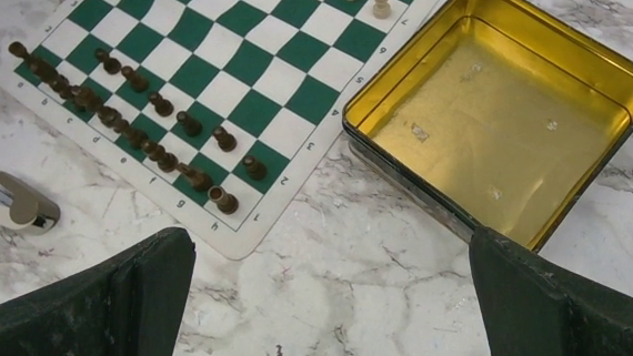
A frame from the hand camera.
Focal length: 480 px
Question: How far does the TCP still need to travel forward to reach the level of the dark pawn @ [191, 124], in inches?
Answer: 8.8

Question: How far to the left or right of where the gripper is pointing is the board @ [255, 49], in inches?
Answer: 3.1 left

Question: Could you work out how far sideways the hand must move to line up with the dark pawn @ [191, 124], in inches?
Answer: 5.1 left

Question: What's the distance to the board @ [255, 49] from the camera position, in inches?
Answer: 17.7

